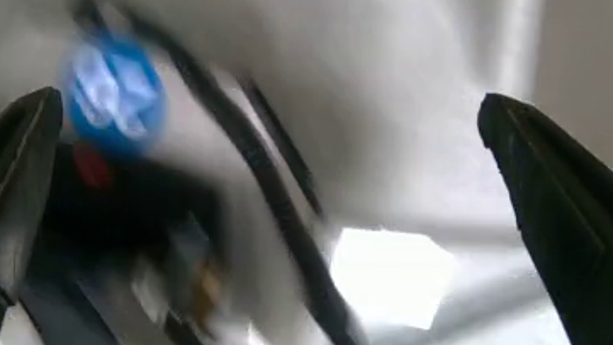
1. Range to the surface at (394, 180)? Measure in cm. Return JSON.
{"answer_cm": 74.5}
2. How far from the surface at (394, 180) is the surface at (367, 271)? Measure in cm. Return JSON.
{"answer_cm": 13.1}
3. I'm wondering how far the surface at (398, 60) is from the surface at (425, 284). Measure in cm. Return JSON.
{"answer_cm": 30.0}
